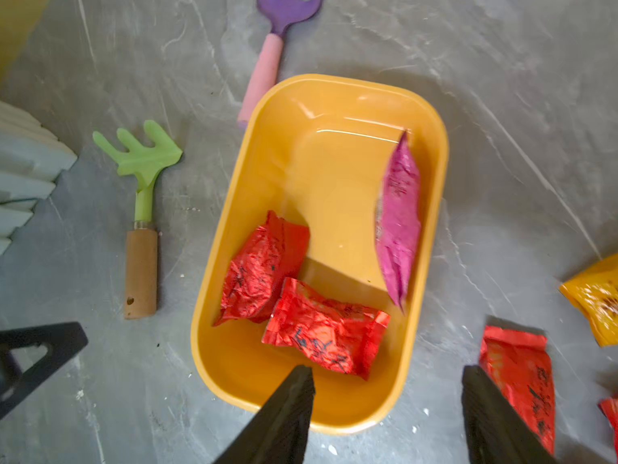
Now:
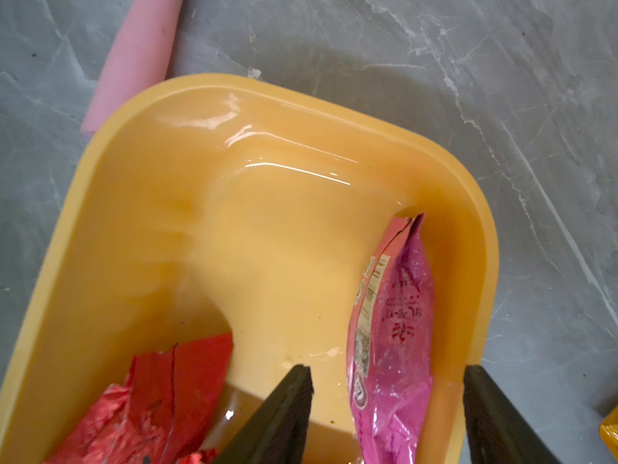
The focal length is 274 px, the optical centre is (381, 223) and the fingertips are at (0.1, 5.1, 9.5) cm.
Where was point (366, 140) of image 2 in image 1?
[378, 101]
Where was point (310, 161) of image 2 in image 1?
[349, 125]
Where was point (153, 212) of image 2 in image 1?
[272, 154]
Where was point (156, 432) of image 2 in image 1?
[277, 254]
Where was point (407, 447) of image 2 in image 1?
[406, 257]
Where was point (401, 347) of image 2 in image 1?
[399, 199]
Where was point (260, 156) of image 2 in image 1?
[323, 125]
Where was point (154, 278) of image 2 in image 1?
[272, 190]
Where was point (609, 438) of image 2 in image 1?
[568, 292]
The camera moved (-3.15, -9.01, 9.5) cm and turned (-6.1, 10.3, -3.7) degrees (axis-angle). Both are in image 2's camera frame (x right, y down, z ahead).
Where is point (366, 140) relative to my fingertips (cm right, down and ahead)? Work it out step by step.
Same point in image 1: (378, 101)
Lens distortion: small, but non-square pixels can throw off triangulation
Depth by eye ≈ 11.7 cm
Right of the camera ≈ -0.7 cm
Down from the camera ≈ -3.3 cm
From the fingertips = (right, down, depth) - fingertips = (-0.7, -3.3, 11.7) - (0.1, 5.1, 9.5) = (-0.8, -8.4, 2.2) cm
Between the fingers? no
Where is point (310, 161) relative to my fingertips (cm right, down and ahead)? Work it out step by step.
Same point in image 1: (349, 125)
Lens distortion: small, but non-square pixels can throw off triangulation
Depth by eye ≈ 16.1 cm
Right of the camera = (x - centre x) * depth / focal length = (310 - 381) * 16.1 / 274 = -4.2 cm
Down from the camera = (y - centre y) * depth / focal length = (161 - 223) * 16.1 / 274 = -3.6 cm
From the fingertips = (right, down, depth) - fingertips = (-4.2, -3.6, 16.1) - (0.1, 5.1, 9.5) = (-4.3, -8.7, 6.6) cm
Between the fingers? no
